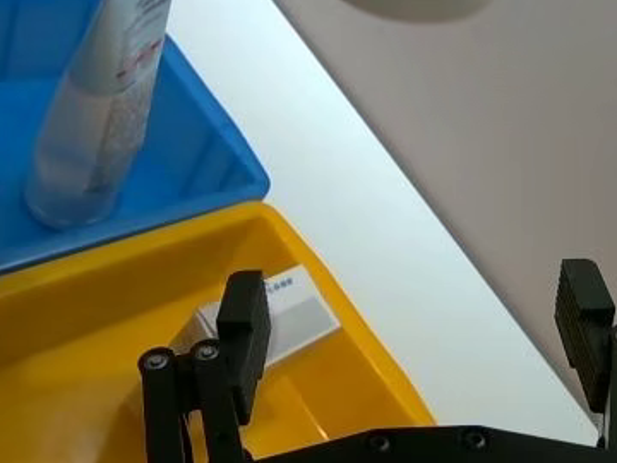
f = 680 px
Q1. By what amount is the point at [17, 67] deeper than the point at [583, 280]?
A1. The camera's distance to the point at [17, 67] is greater than its distance to the point at [583, 280] by 10.3 inches.

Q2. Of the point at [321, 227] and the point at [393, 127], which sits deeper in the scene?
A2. Of the point at [321, 227] and the point at [393, 127], the one with the larger depth is the point at [393, 127].

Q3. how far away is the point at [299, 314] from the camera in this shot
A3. The point at [299, 314] sits 11.3 inches from the camera.

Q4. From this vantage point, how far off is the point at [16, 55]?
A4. From the viewpoint of this photo, the point at [16, 55] is 16.6 inches away.

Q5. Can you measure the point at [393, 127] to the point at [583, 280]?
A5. Taking depth into account, the point at [393, 127] and the point at [583, 280] are 17.3 inches apart.

